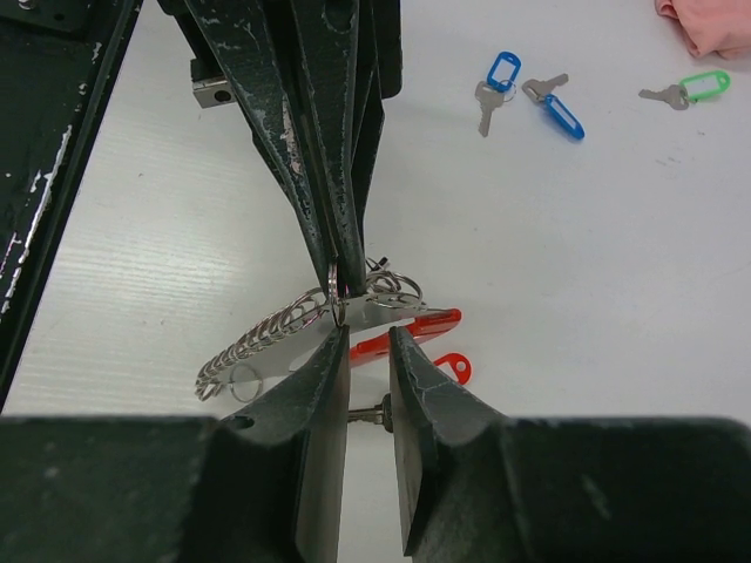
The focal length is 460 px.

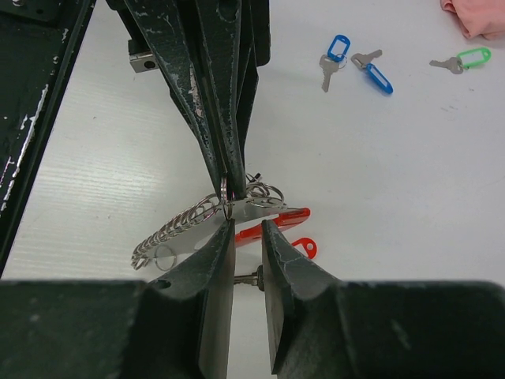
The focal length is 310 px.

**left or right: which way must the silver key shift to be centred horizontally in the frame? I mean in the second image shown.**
left

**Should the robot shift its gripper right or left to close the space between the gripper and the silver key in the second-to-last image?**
right

